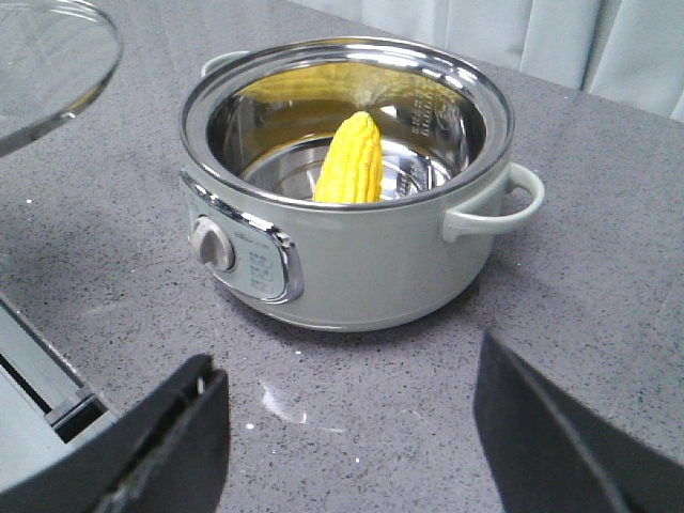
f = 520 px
the yellow corn range from camera = 15.9 in
shallower of pixel (324, 93) and pixel (673, 416) = pixel (673, 416)
